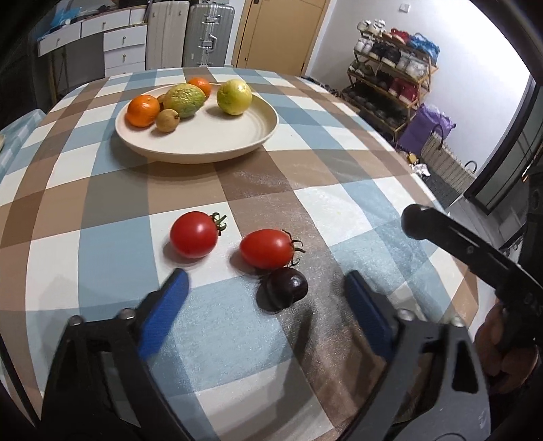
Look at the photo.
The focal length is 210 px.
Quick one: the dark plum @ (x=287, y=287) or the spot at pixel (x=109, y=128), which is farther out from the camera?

The spot at pixel (x=109, y=128).

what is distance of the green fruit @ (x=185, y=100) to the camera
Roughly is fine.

21 cm.

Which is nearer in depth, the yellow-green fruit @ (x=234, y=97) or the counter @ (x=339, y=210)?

The counter.

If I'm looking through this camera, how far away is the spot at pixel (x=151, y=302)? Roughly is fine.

7 cm.

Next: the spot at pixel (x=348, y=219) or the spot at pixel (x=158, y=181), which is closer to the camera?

The spot at pixel (x=158, y=181).

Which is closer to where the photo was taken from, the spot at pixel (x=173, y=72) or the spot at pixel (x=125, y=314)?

The spot at pixel (x=125, y=314).

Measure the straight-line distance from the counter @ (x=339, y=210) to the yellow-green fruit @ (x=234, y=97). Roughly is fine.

18 cm.

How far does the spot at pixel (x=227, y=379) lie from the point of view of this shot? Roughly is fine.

9 cm.

